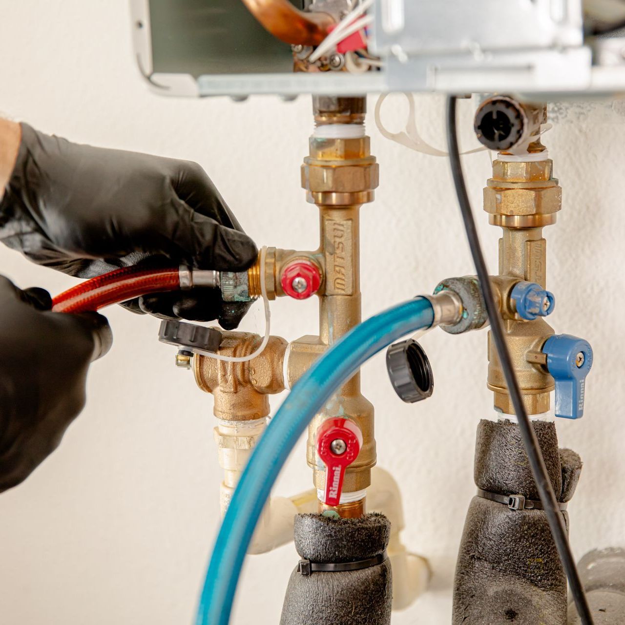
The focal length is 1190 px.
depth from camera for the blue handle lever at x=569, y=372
That's 59 centimetres.

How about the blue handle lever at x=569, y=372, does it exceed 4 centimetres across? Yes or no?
No

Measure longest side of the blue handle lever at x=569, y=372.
Around 4 centimetres, longest side.

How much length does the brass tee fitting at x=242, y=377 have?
It comes to about 5 centimetres.

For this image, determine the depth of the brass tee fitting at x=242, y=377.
The camera is 62 centimetres from the brass tee fitting at x=242, y=377.

